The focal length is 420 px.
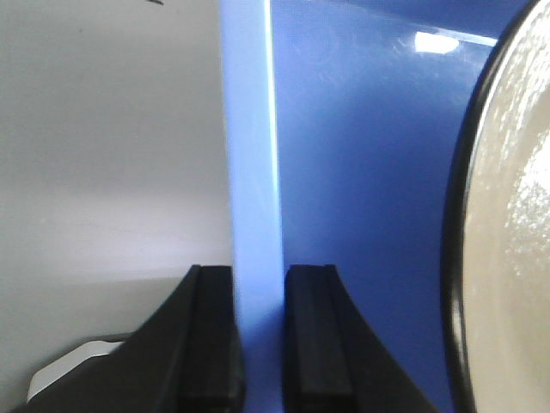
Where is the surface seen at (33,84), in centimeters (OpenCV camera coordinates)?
(-54.0, -24.4, 99.5)

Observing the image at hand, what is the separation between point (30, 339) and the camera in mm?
966

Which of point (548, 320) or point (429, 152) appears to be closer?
point (548, 320)

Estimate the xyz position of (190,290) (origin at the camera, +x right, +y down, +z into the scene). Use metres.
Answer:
(-0.017, 0.023, 0.095)

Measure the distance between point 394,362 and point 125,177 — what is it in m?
1.040

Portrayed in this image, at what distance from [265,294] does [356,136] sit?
0.113m

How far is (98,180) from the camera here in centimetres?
102.6

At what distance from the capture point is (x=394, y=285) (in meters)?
0.188

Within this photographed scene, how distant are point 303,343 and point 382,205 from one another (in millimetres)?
123

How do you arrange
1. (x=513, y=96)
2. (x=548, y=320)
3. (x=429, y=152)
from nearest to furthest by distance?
(x=513, y=96) < (x=548, y=320) < (x=429, y=152)

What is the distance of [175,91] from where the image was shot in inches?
43.19

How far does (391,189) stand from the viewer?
19.2 centimetres

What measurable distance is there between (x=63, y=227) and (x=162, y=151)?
294 mm

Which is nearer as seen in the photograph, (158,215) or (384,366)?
(384,366)

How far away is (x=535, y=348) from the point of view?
155 mm

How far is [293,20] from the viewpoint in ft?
0.603

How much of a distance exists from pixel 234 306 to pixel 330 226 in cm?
10.0

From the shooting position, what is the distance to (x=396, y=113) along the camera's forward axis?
0.629 ft

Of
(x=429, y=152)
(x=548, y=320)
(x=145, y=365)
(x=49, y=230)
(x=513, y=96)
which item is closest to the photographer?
(x=145, y=365)

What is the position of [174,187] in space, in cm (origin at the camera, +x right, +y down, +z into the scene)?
(-23.4, -0.5, 108.3)

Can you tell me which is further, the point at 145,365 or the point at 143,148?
the point at 143,148

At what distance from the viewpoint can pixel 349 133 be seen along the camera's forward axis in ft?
0.618

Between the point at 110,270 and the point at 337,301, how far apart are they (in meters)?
1.023
